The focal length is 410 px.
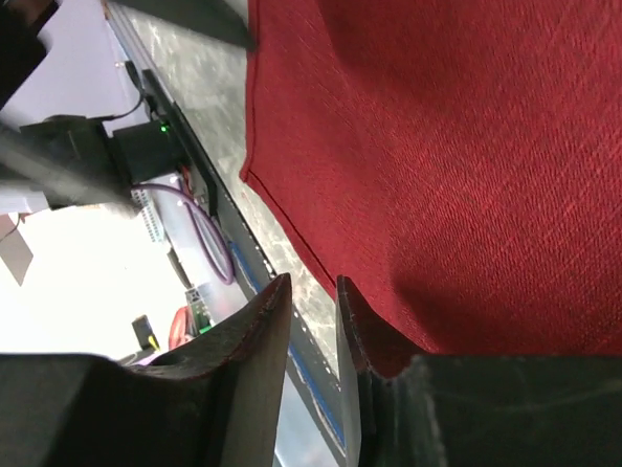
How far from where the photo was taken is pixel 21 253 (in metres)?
1.014

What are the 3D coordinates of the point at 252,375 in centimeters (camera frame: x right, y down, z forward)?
(-1.3, 3.1, 9.0)

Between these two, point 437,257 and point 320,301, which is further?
point 320,301

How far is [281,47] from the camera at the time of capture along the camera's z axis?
7.89 inches

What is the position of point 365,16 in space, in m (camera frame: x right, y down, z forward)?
(0.019, -0.074, 0.140)

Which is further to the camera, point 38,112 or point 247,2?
point 38,112

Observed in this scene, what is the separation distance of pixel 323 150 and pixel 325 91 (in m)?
0.030

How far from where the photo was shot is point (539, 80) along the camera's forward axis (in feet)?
0.316

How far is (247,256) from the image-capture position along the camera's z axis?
417 millimetres

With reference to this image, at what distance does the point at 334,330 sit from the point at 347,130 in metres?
0.158

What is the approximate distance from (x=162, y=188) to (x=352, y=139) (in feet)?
1.146

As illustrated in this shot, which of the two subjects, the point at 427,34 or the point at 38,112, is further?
the point at 38,112

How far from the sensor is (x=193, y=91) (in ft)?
1.238

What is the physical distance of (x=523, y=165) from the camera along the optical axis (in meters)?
0.108

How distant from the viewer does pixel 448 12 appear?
11.1 centimetres

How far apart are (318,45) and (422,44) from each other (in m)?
0.062

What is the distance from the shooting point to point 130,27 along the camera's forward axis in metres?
0.516
